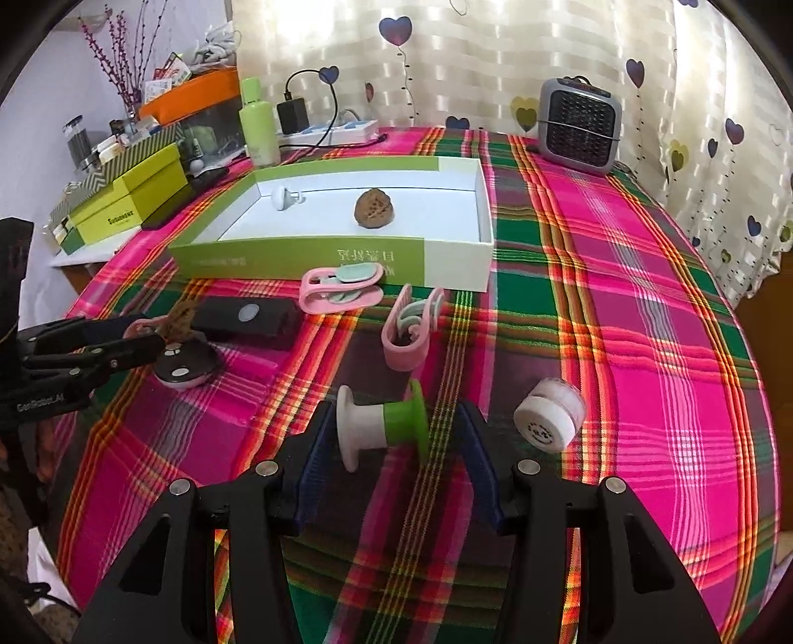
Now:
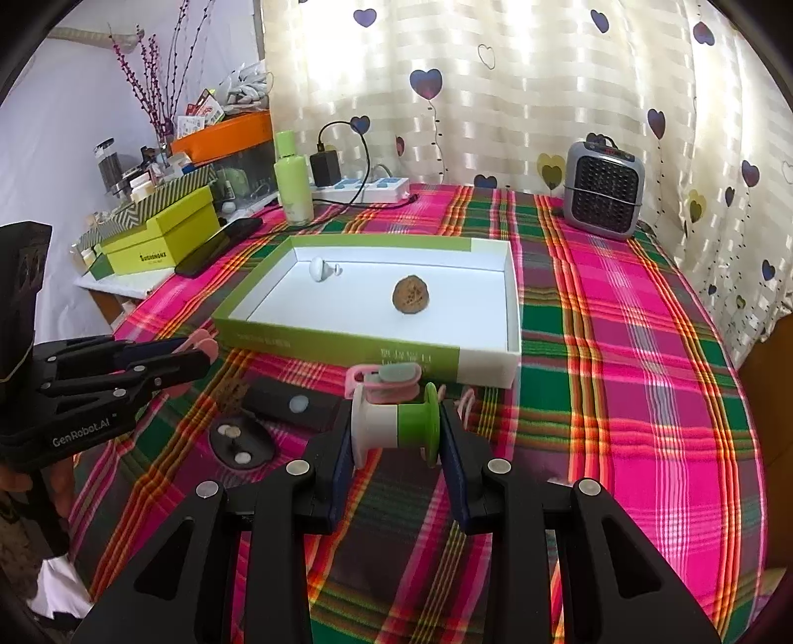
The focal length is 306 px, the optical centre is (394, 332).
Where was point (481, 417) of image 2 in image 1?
[453, 320]
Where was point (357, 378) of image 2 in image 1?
[313, 282]
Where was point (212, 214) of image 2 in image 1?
[180, 171]
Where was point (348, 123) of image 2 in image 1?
[316, 71]
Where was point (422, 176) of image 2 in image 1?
[392, 120]
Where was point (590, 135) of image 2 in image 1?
[565, 77]
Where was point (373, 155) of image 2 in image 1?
[342, 102]
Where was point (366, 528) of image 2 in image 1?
hidden
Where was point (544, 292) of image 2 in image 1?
[518, 209]
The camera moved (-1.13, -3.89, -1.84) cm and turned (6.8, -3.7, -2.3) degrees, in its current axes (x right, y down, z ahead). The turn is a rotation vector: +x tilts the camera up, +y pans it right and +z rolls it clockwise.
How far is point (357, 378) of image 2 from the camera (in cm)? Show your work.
Match in image 1: (313, 282)
Lens distortion: small
With the camera's turn undone = (313, 282) rotated by (-6.8, 3.7, 2.3) degrees = (336, 316)
Parallax in y = 316 − 378 = -62 px
Pixels from centre = 316 − 332 = -16 px
Depth = (focal length × move down − pixels from centre × move ahead) / parallax = (306 × (-3.89) − (-16) × (-1.84)) / (-62) = (-1190.34 − 29.44) / (-62) = -1219.78 / (-62) = 19.7 cm
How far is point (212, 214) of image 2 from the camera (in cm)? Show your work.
Match in image 1: (180, 171)
Lens distortion: too large to triangulate
Depth ≈ 48.5 cm
